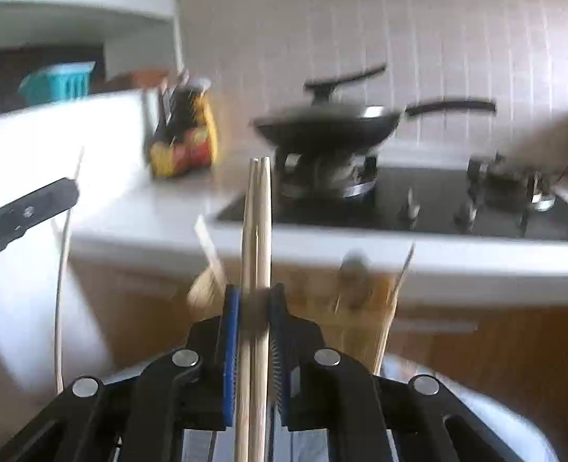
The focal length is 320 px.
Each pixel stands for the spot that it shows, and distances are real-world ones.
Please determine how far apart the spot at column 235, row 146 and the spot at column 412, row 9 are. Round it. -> The vector from the spot at column 235, row 146 to the spot at column 412, row 9 has a length of 70cm.
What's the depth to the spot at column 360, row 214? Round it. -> The camera is separated from the spot at column 360, row 214 by 52cm.
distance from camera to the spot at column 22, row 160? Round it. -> Relative to the camera, the spot at column 22, row 160 sits at a depth of 45cm.
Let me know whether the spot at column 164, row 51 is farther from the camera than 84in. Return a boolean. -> False
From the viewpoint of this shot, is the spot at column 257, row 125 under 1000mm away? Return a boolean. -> True
